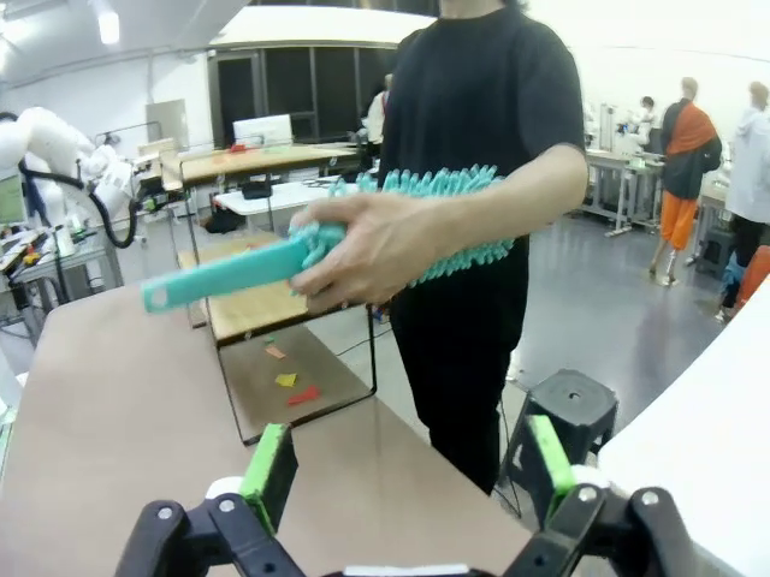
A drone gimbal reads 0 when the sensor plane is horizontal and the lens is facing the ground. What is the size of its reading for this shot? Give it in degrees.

65°

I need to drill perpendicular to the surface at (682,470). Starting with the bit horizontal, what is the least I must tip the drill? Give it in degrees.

88°

